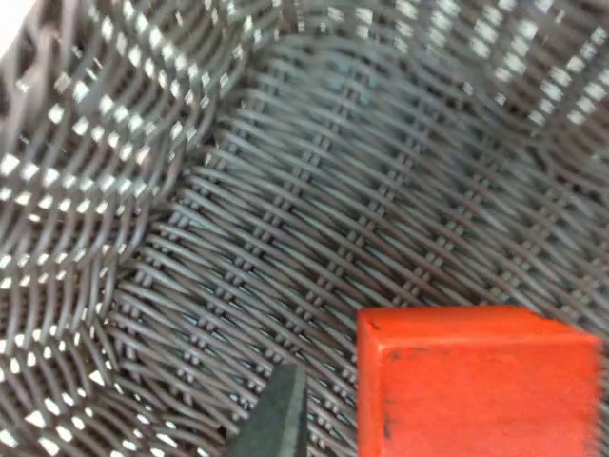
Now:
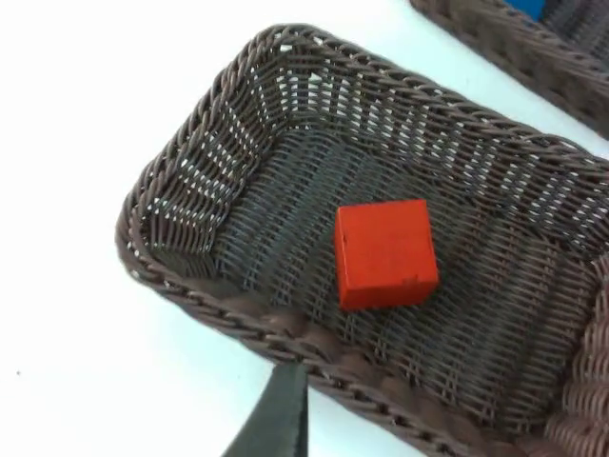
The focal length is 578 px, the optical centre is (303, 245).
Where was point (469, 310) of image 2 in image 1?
out of view
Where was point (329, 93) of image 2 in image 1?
out of view
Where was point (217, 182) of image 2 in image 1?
[111, 180]
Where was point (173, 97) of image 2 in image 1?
out of view
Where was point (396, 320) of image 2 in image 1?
out of view
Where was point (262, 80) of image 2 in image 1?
out of view
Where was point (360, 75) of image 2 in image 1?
out of view
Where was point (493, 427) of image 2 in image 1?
out of view
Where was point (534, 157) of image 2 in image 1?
out of view
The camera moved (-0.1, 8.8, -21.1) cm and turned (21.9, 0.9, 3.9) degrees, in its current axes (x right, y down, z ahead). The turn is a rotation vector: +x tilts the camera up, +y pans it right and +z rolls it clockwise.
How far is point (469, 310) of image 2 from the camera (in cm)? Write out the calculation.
Match in image 1: out of view, so can't triangulate
Depth by eye: about 34.9 cm
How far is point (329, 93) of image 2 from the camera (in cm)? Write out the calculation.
Match in image 1: out of view, so can't triangulate
Depth by eye: about 38.2 cm
